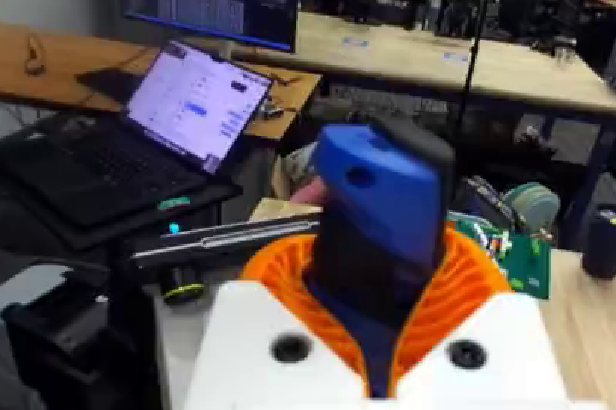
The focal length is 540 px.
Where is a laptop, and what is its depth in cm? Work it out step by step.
Pixel: (119, 166)
Opposite edges: (47, 204), (252, 71)
Span in pixels = √((252 − 47)² + (204 − 71)²) = 244 px
Physical span ≈ 41.5 cm
Distance = focal length × physical span / span in pixels = 540 × 41.5 / 244 = 91.8 cm
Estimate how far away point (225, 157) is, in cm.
98.2
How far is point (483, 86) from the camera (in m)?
1.932
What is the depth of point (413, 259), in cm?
11.6
